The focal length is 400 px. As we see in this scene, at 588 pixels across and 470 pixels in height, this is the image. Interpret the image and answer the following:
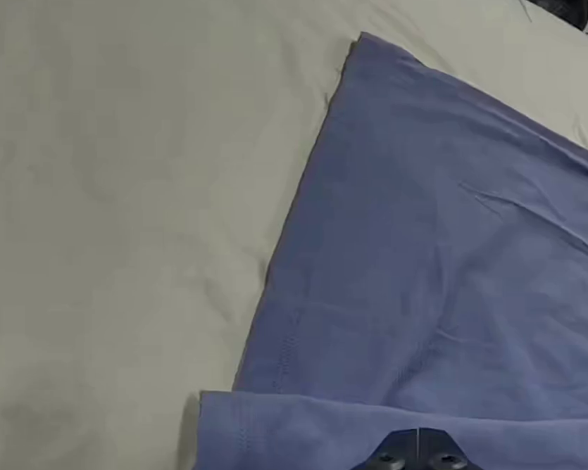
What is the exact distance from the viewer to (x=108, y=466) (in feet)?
0.474

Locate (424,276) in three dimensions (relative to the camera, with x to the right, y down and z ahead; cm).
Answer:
(7.8, 2.5, 23.0)

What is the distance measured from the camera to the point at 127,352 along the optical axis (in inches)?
6.80

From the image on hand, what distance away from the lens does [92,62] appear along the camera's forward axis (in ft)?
0.885

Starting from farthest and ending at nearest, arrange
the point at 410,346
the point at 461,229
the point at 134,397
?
the point at 461,229, the point at 410,346, the point at 134,397

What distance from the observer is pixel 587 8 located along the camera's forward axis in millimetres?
1127

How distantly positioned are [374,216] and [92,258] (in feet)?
0.540

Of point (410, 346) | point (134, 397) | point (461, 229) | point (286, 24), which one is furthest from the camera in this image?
point (286, 24)

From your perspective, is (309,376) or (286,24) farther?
(286,24)

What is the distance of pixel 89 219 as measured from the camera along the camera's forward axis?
0.669 feet

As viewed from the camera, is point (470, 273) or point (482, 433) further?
point (470, 273)

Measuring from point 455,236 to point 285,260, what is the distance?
11.8 cm

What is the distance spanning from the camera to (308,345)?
7.55 inches

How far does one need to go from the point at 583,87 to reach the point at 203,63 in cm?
58.7

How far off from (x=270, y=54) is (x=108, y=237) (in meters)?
0.203

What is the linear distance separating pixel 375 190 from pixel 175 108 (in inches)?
5.76

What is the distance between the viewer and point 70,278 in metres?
0.184

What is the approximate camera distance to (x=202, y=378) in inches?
6.84

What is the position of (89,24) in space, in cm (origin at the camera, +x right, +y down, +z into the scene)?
(-18.6, -17.5, 29.5)

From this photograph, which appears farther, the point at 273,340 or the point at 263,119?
the point at 263,119

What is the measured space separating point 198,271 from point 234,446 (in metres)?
0.086

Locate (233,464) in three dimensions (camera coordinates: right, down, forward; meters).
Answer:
(-0.031, 0.094, 0.152)

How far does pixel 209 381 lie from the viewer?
17.4 centimetres
